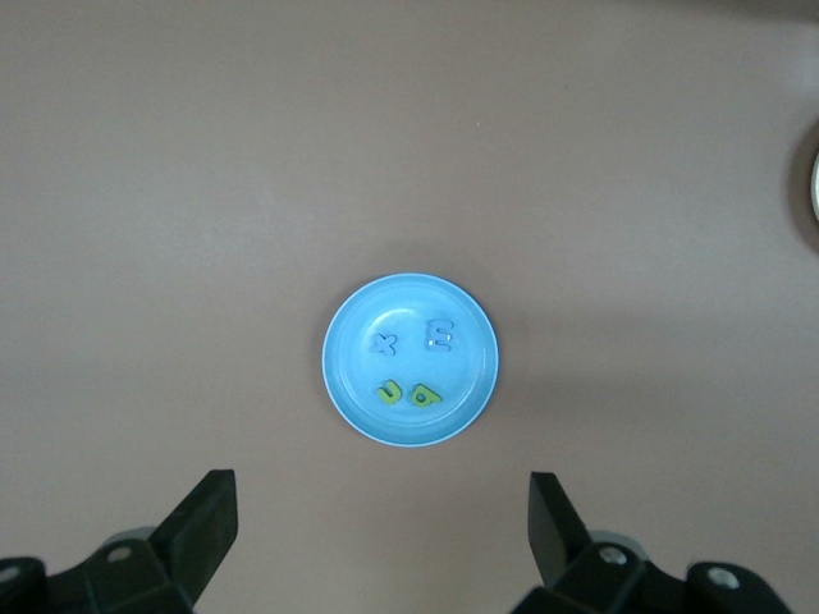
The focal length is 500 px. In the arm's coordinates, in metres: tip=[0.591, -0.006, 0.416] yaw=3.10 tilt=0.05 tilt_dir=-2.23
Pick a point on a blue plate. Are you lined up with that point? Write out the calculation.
Blue plate: at (411, 344)
Spot straight below the gripper: (394, 350)
Error right in the image ≈ 0.020 m
Error up in the image ≈ 0.006 m
Image right, in the arm's axes = (cos(yaw), sin(yaw)) = (cos(3.10), sin(3.10)) = (-0.999, 0.042)
Image up, in the arm's axes = (-sin(yaw), cos(yaw)) = (-0.042, -0.999)
Move = error right × image right + error up × image up = 0.020 × (-0.999, 0.042) + 0.006 × (-0.042, -0.999) = (-0.020, -0.005) m
Target = tip + move = (0.591, -0.006) + (-0.020, -0.005) = (0.571, -0.011) m
Length of the move = √((-0.020)² + (-0.005)²) = 0.021 m
Lined up (within 0.02 m)? 0.021 ≥ 0.02, so no
